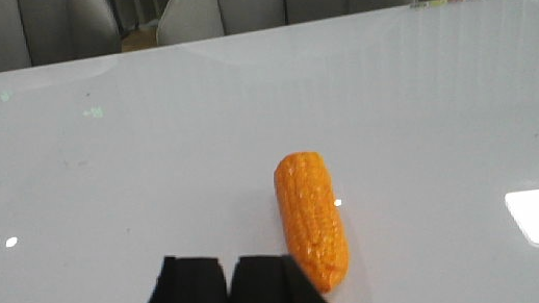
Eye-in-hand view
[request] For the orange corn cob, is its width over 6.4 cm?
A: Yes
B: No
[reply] B
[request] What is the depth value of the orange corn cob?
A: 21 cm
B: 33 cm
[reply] B
